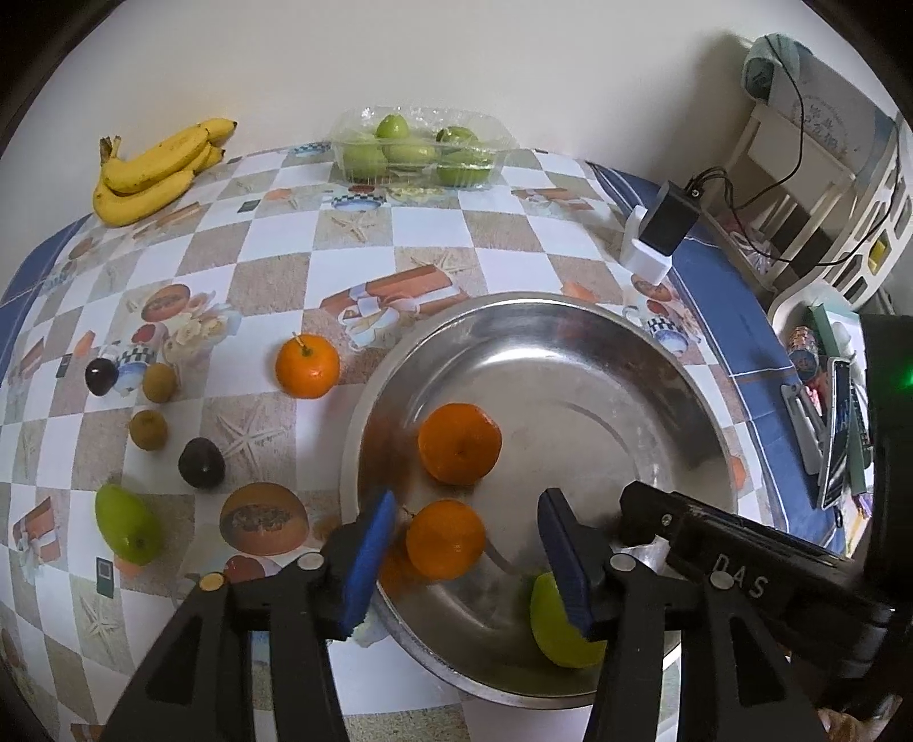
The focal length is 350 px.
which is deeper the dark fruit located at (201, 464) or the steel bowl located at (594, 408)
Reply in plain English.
The steel bowl, I'd say.

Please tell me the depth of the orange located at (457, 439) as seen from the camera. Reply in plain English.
Roughly 16.1cm.

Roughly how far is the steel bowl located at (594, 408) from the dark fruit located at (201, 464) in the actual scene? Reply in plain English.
They're about 23.7cm apart.

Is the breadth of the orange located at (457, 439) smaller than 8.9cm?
Yes

